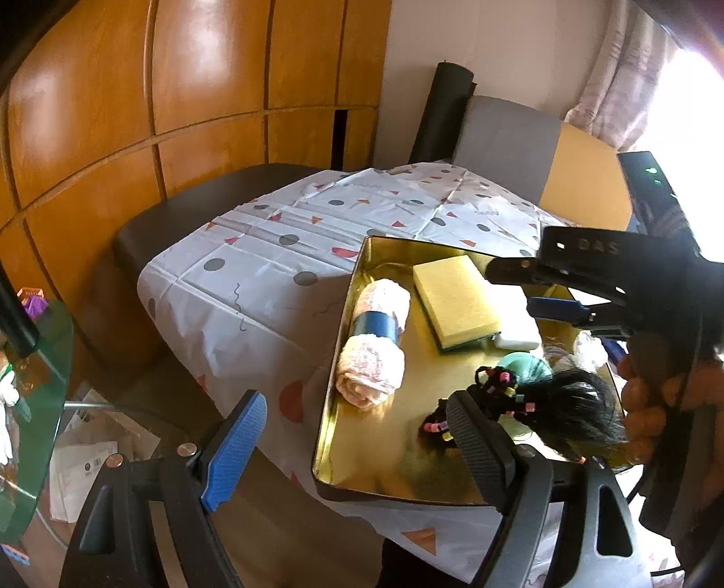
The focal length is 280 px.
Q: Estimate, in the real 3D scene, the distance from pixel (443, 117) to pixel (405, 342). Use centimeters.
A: Just about 110.3cm.
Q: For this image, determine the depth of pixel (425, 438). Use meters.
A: Maybe 0.204m.
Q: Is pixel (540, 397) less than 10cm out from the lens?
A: No.
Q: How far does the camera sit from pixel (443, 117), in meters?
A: 0.899m from the camera.
